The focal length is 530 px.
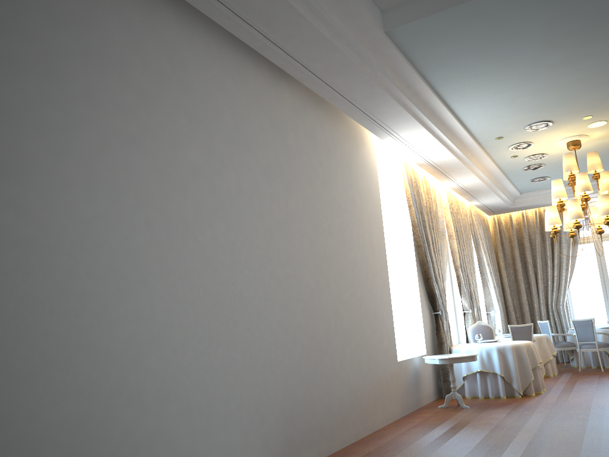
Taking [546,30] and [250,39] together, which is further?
[546,30]

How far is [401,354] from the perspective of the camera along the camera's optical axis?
9.11m

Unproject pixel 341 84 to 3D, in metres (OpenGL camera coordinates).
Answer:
(0.42, 1.66, -6.06)

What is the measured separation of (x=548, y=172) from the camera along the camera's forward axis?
38.4 feet

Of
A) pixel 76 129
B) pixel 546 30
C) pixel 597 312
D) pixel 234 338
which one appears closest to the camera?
pixel 76 129

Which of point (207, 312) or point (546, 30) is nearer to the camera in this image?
point (207, 312)

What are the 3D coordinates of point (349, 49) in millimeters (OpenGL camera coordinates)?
(468, 1843, -5422)

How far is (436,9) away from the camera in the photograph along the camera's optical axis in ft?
17.3

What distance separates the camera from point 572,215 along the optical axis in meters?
8.77

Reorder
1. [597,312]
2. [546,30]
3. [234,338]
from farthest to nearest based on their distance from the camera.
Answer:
1. [597,312]
2. [546,30]
3. [234,338]

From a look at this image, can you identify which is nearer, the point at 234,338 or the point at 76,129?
the point at 76,129

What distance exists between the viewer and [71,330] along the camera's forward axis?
3.20 metres

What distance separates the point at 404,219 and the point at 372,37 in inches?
174

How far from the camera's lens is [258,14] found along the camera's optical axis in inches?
182

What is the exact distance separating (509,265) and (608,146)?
5216 millimetres

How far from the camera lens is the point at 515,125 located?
28.1ft

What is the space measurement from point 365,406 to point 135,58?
15.7 feet

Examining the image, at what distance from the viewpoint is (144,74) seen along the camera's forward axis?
411 cm

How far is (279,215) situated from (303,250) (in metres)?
0.54

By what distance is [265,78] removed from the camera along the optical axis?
5705 mm

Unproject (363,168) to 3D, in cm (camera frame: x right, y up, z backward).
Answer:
(87, 88, -776)

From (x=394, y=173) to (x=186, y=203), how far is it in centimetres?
595

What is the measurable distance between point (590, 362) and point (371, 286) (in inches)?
297
